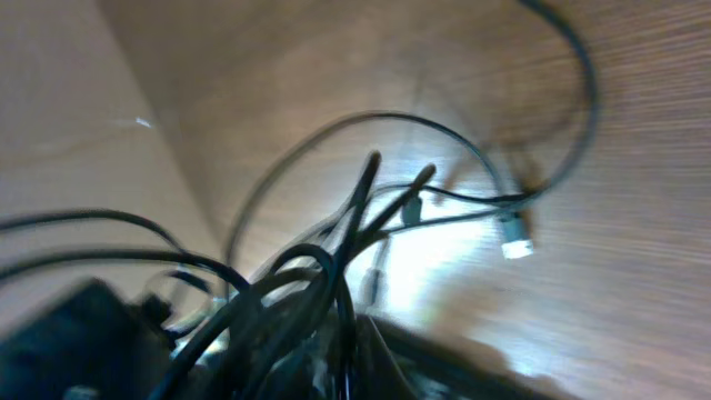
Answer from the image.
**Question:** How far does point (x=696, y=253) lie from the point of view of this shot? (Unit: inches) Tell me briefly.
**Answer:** The depth is 6.6 inches.

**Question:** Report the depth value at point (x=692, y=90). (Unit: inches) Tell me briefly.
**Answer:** About 5.6 inches.

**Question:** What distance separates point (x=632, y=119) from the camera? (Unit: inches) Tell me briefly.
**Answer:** I'd say 6.4 inches.

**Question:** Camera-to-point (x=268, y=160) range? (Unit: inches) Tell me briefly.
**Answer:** Around 17.6 inches.

